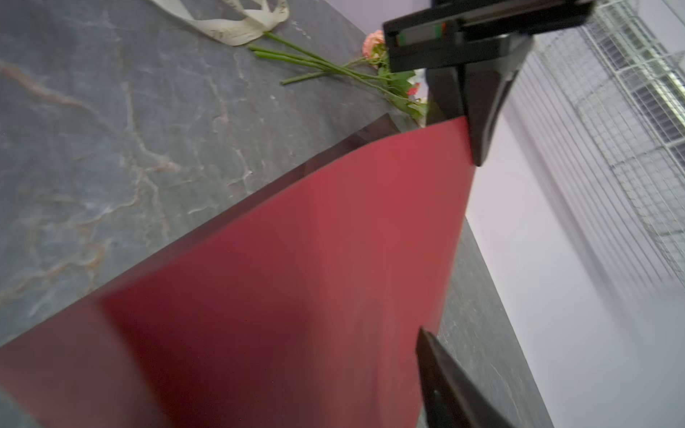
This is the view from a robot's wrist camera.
camera-to-pixel column 366, row 30 distance: 622 mm
camera-to-pixel column 560, row 287 distance: 518 mm
pixel column 107, row 171 camera distance: 160 mm
